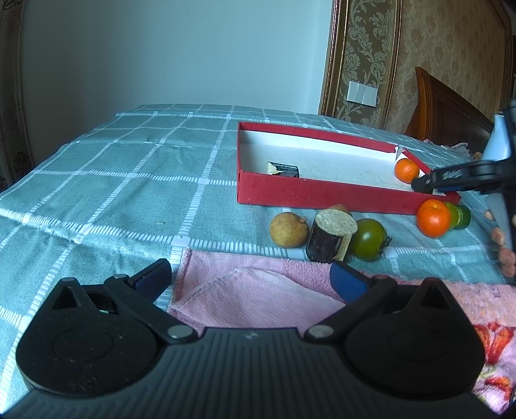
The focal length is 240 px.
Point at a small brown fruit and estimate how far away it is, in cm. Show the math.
Position in the image: (289, 228)
Edges: (289, 211), (289, 248)
Size in the image = 248 − 211 = 37 px
Physical size ≈ 2.8 cm
Depth = focal length × physical size ÷ size in the image = 240 × 2.8 ÷ 37 = 18.2 cm
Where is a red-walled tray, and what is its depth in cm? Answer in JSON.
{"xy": [350, 170], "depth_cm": 33.8}
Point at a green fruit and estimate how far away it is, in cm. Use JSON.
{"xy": [370, 240], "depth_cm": 16.7}
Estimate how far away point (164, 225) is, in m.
0.196
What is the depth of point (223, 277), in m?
0.142
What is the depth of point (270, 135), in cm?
37.8
